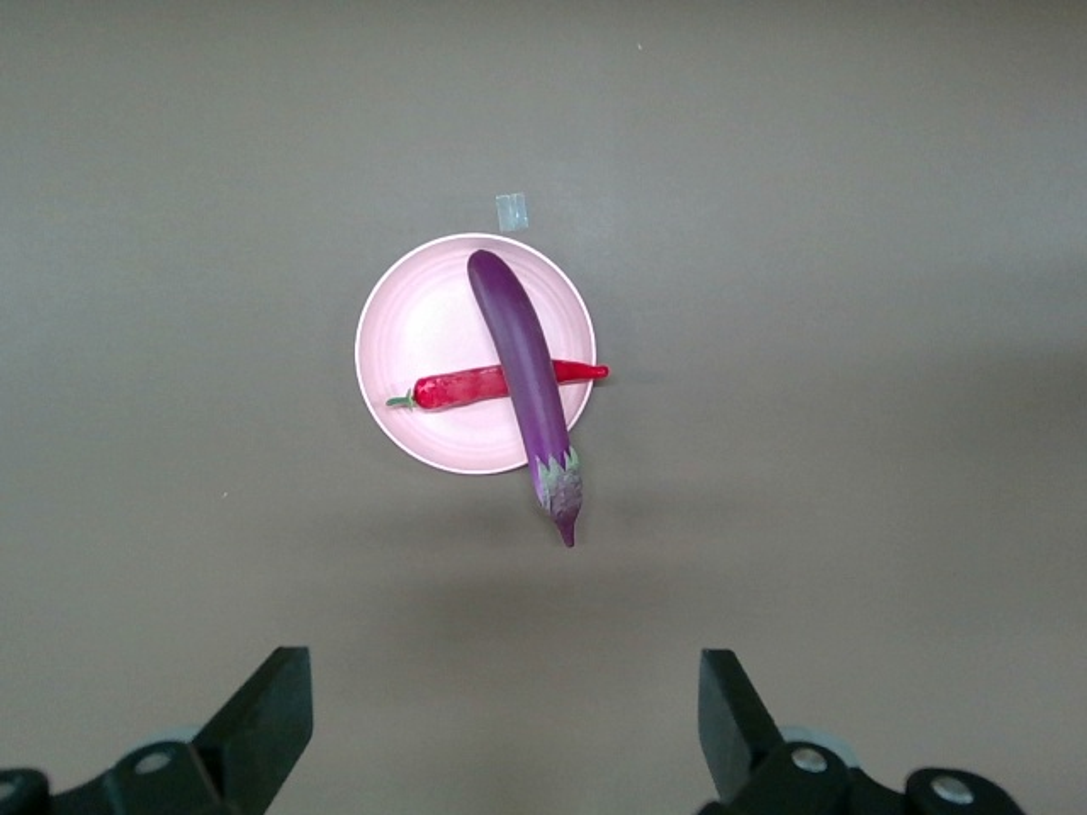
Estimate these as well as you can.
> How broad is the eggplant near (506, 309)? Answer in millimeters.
Something like 37 mm.
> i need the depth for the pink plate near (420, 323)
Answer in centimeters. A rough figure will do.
Looks like 56 cm.
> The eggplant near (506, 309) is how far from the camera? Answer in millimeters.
Somewhere near 509 mm.
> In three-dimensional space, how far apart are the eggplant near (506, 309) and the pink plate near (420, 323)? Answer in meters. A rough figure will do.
My estimate is 0.09 m.
